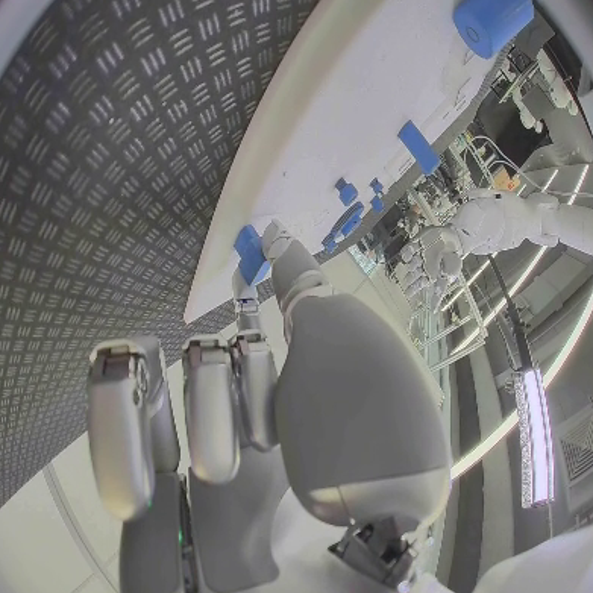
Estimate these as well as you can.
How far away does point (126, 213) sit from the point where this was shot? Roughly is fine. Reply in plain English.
Roughly 6 centimeters from the viewpoint.

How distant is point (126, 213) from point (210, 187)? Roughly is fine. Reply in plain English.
Roughly 4 centimeters.

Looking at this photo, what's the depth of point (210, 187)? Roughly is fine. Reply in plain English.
9 centimeters.

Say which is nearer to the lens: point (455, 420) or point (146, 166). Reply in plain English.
That would be point (146, 166).

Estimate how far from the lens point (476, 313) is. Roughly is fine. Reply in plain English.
The camera is 115 centimeters from point (476, 313).

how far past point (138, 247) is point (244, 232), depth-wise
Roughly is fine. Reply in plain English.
It's 4 centimeters farther away.

